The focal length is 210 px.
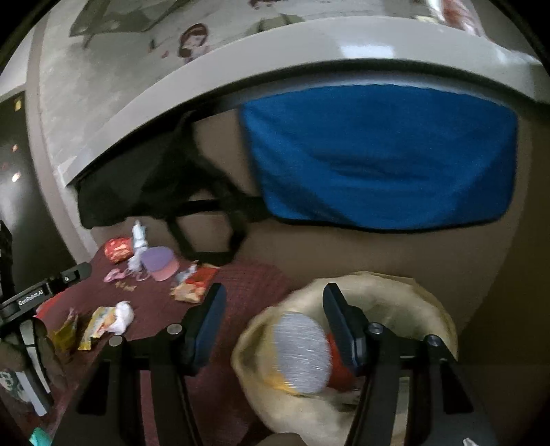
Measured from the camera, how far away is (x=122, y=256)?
1.489ft

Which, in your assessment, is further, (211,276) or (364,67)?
(211,276)

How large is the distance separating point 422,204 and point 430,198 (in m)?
0.01

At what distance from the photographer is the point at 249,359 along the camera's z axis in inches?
9.02

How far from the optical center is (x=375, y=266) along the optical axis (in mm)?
286

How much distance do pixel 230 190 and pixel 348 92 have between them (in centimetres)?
19.1

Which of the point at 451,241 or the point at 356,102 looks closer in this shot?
the point at 356,102

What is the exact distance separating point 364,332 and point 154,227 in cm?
49.2

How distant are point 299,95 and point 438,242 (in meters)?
0.26

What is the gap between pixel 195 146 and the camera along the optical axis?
0.27 meters

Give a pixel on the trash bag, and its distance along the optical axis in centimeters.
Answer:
[395,302], 24.1 centimeters

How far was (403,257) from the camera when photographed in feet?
0.85

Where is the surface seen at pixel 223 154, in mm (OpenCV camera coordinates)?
(-70, -109, 275)

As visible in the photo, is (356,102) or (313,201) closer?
(356,102)

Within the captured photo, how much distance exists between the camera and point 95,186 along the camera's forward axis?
0.43 meters

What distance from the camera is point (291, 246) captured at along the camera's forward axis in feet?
1.06

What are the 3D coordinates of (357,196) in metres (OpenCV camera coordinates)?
(0.096, -0.042, 0.228)

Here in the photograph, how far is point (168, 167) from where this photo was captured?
30.2 cm
